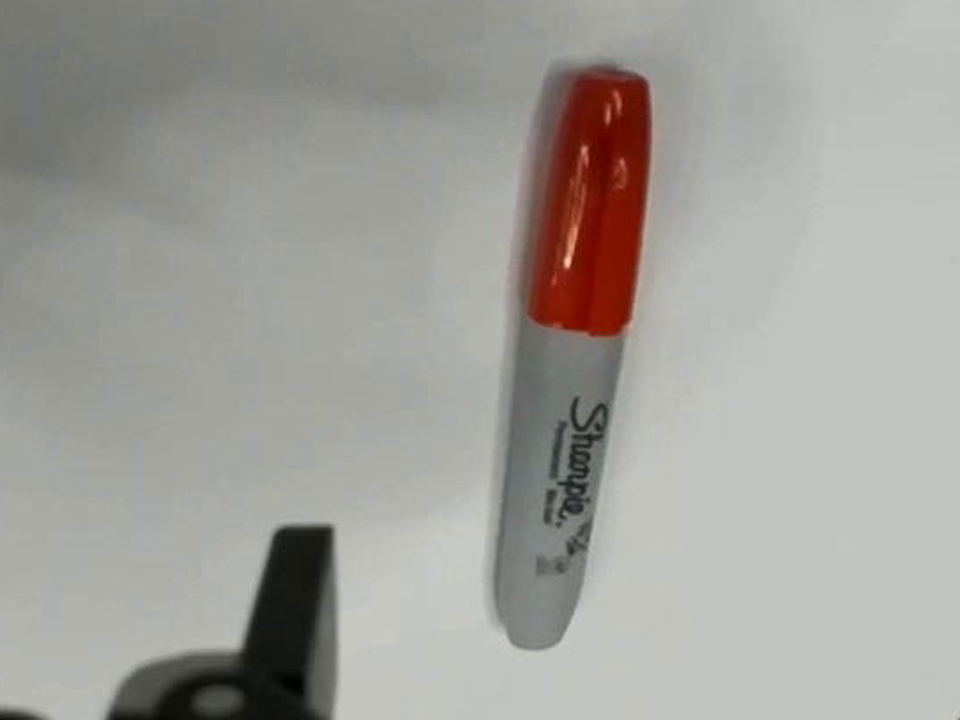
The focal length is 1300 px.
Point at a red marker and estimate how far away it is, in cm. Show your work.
Position in the image: (596, 167)
Opposite edges: (517, 350), (618, 366)
Apparent span = √((618 - 517)² + (366 - 350)²) = 102 px
Real span ≈ 2.1 cm
Distance from the camera = focal length · real span / apparent span = 1300 · 2.1 / 102 = 26.8 cm
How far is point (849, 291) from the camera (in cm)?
29.8
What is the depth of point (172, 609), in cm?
29.2
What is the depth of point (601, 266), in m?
0.26
